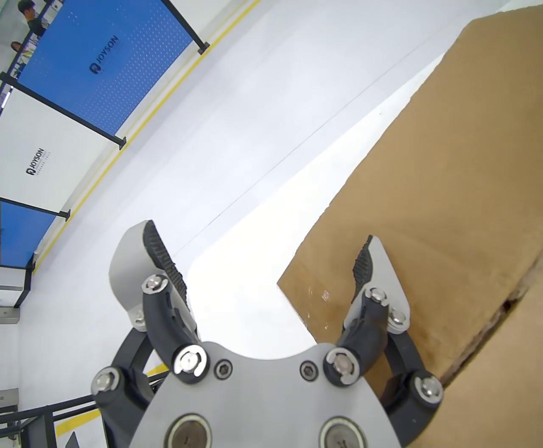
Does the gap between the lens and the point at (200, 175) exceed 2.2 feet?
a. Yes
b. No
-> a
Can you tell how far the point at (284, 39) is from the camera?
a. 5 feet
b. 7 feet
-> a
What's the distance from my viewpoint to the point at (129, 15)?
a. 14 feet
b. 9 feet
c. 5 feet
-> c
